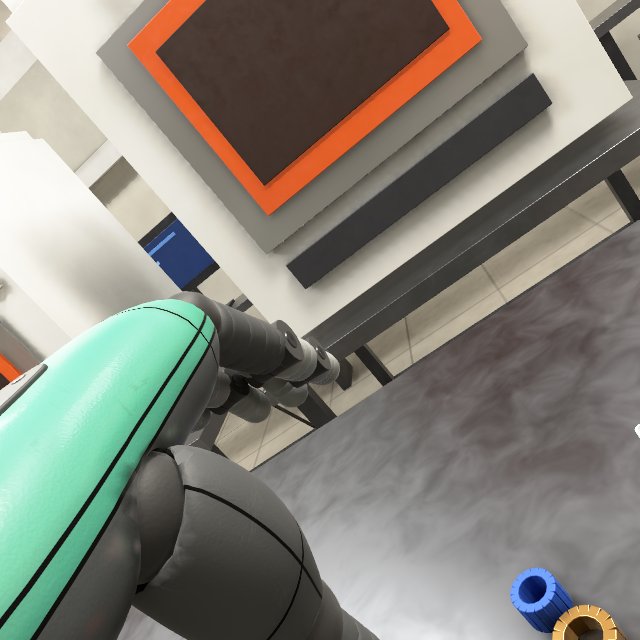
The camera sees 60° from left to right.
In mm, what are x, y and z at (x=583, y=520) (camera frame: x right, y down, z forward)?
(217, 165, 459)

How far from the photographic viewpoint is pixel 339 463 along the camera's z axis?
0.816 meters

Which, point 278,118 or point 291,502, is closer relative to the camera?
point 291,502

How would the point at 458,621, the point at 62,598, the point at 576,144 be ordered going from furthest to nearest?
the point at 576,144
the point at 458,621
the point at 62,598

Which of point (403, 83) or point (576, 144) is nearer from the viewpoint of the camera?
point (403, 83)

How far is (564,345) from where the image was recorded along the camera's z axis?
67.2 cm

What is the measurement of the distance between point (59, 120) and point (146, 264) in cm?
271.4

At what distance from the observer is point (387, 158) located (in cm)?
129.5

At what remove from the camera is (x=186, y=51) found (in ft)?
4.006

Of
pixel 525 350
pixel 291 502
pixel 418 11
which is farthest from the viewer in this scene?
pixel 418 11

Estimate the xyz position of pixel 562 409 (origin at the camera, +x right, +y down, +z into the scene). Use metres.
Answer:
(0.253, 0.094, 0.584)

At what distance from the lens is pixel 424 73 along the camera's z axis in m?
1.200

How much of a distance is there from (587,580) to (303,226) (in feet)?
3.518

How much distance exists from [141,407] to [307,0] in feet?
4.153

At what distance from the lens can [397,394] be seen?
2.842 feet

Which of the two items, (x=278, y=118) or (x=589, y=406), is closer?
(x=589, y=406)

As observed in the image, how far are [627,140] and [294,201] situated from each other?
73.0cm

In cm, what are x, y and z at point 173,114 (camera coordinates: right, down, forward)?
(-33.7, -47.3, 128.5)

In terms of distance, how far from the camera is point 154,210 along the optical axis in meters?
4.522

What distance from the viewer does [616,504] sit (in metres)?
0.450

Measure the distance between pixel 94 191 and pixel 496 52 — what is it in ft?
13.152

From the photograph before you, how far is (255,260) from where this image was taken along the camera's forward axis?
1413 mm

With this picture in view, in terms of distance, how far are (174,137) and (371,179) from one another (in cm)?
47.1
